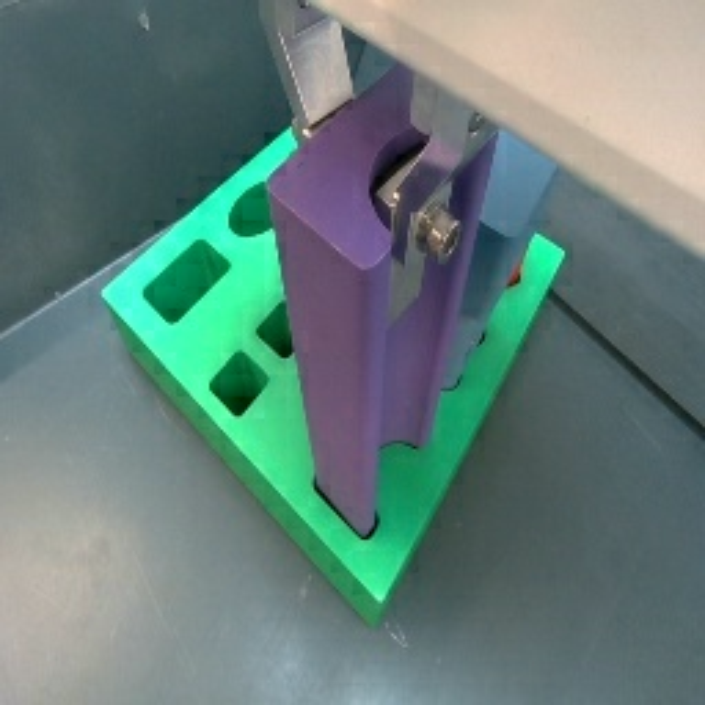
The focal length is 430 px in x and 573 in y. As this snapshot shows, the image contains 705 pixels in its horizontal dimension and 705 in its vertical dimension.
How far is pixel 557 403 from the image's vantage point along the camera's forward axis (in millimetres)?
311

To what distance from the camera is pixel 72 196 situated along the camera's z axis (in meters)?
0.325

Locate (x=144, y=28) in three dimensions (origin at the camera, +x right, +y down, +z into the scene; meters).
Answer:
(-0.150, -0.182, 0.318)

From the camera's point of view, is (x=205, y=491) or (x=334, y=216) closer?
(x=334, y=216)

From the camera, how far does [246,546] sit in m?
0.261

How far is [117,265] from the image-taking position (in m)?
0.360

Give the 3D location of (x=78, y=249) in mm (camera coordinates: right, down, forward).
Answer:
(-212, -62, 340)

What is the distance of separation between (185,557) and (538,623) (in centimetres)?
20.9

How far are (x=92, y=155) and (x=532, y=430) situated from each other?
0.360m

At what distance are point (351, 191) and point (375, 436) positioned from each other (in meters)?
0.077

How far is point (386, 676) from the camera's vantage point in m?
0.232

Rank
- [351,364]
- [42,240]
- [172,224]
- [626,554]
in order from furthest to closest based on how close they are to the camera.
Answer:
1. [172,224]
2. [42,240]
3. [626,554]
4. [351,364]

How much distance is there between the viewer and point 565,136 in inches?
2.50

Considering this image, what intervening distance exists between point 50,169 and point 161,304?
113mm

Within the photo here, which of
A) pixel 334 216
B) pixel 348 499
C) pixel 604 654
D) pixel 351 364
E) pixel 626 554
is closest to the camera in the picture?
pixel 334 216

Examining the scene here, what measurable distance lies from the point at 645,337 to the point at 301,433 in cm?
26.1

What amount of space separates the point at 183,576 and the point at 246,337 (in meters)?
0.113

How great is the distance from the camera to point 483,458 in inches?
11.43

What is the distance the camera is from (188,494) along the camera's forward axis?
27.4 cm

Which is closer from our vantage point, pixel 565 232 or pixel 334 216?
pixel 334 216

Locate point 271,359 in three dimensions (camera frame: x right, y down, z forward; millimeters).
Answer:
(-44, 3, 262)

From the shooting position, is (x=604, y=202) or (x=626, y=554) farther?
(x=604, y=202)

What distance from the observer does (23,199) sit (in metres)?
0.305
